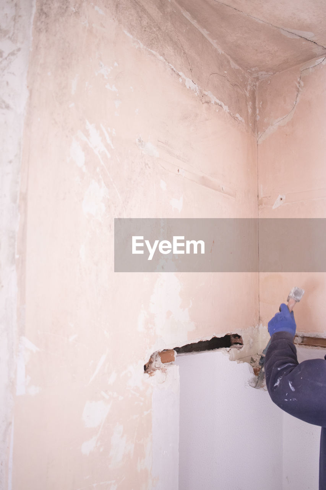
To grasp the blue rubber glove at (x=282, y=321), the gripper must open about 9.3 cm.
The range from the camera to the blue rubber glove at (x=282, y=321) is 153.9 cm.
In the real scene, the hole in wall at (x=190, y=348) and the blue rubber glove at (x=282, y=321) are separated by 37.8 cm, point to point.
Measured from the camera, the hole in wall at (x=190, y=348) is 171.2 cm away.
